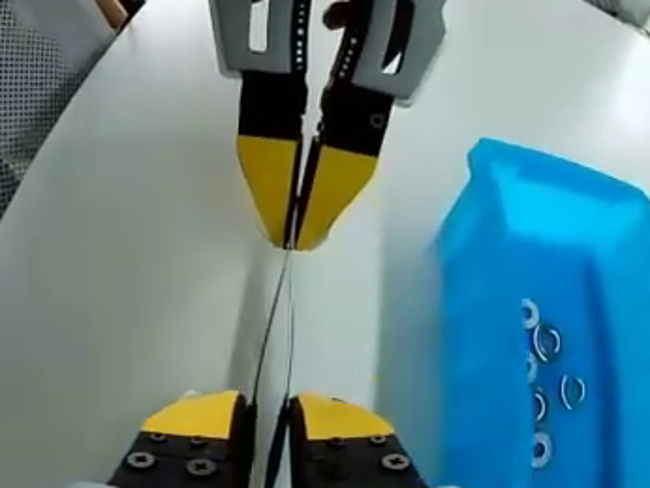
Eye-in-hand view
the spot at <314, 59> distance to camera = 0.25 m
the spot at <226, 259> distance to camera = 0.16 m
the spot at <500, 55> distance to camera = 0.31 m
